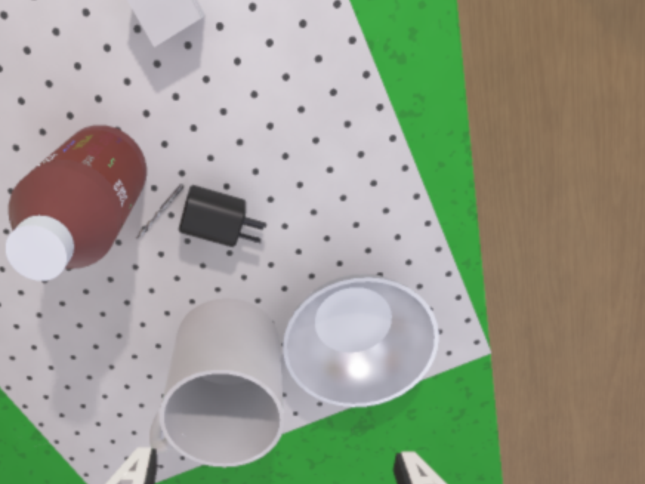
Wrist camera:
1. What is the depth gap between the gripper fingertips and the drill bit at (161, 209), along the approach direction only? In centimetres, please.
Still 29.2 centimetres.
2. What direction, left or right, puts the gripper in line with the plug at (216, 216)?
Left, that's it.
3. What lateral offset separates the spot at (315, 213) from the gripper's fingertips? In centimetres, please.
Approximately 4.5 centimetres right.
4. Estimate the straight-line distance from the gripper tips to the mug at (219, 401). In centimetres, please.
I'd put it at 33.5 centimetres.
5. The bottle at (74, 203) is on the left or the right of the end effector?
Going by the photo, left.
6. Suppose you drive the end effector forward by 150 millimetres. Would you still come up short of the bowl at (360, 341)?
Yep
